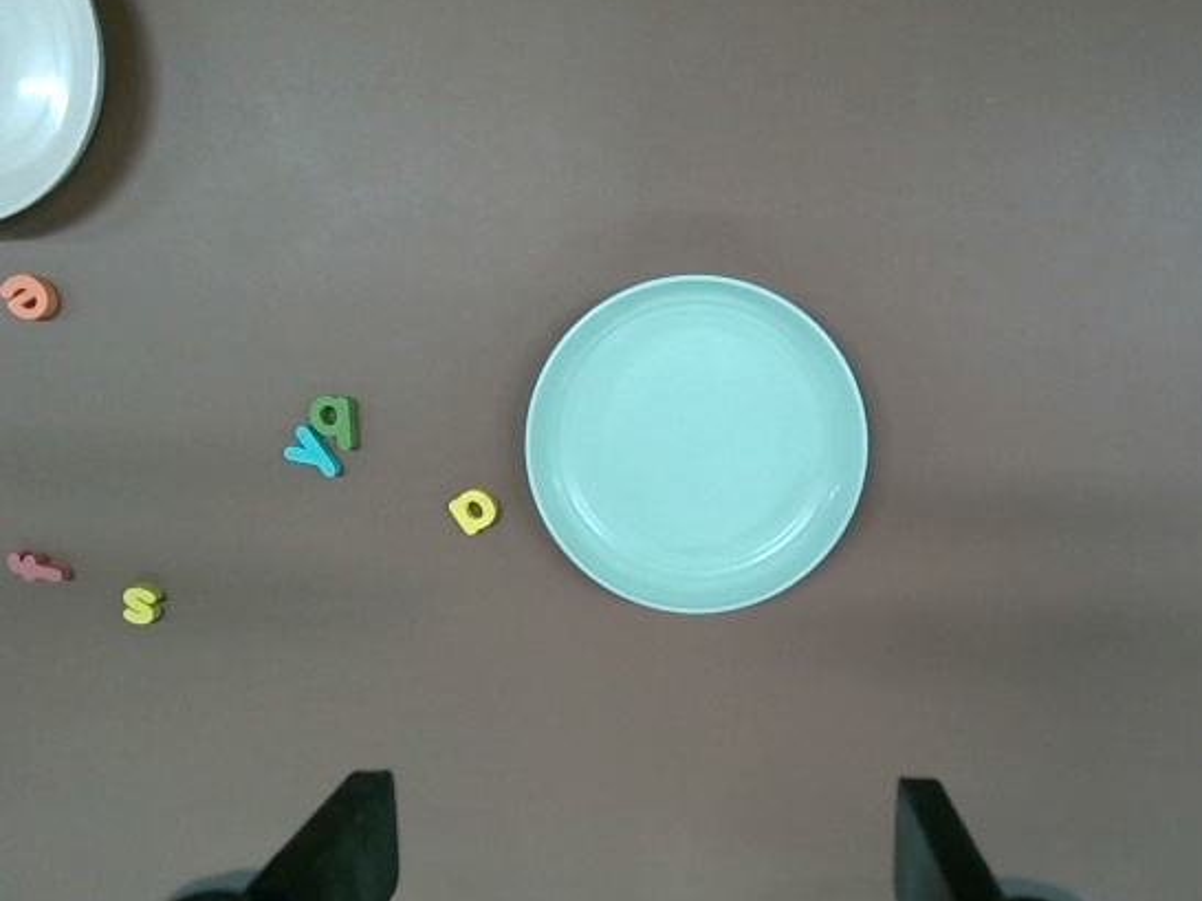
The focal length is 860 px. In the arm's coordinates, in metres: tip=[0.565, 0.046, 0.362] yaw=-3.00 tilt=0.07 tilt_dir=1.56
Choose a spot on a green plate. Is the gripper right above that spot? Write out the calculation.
Green plate: at (696, 439)
Spot straight below the gripper: (692, 475)
Offset right in the image ≈ 0.002 m
Offset up in the image ≈ 0.022 m
Image right, in the arm's axes = (cos(yaw), sin(yaw)) = (cos(-3.00), sin(-3.00)) = (-0.990, -0.141)
Image up, in the arm's axes = (-sin(yaw), cos(yaw)) = (0.141, -0.990)
Move = offset right × image right + offset up × image up = 0.002 × (-0.990, -0.141) + 0.022 × (0.141, -0.990) = (0.001, -0.022) m
Target = tip + move = (0.565, 0.046) + (0.001, -0.022) = (0.566, 0.024) m
Distance to move = √(0.001² + (-0.022)²) = 0.022 m
Lined up (within 0.02 m)? 0.022 ≥ 0.02, so no
